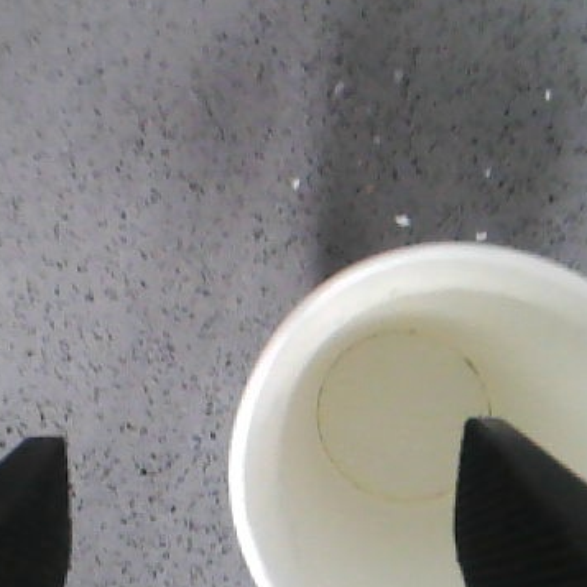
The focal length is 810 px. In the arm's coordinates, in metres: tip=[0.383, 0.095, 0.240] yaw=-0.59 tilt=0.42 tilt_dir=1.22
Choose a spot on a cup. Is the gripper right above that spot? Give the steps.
Cup: at (379, 503)
Going straight down, the gripper lands at: (274, 437)
Error right in the picture ≈ 0.028 m
Error up in the picture ≈ -0.040 m
Picture right, in the arm's axes = (cos(yaw), sin(yaw)) = (cos(-0.59), sin(-0.59)) = (0.831, -0.556)
Picture up, in the arm's axes = (-sin(yaw), cos(yaw)) = (0.556, 0.831)
Move = error right × picture right + error up × picture up = 0.028 × (0.831, -0.556) + (-0.040) × (0.556, 0.831) = (0.001, -0.049) m
Goal = tip + move = (0.383, 0.095) + (0.001, -0.049) = (0.384, 0.046) m
Length of the move = √(0.001² + (-0.049)²) = 0.049 m
Lined up (within 0.02 m)? 0.049 ≥ 0.02, so no
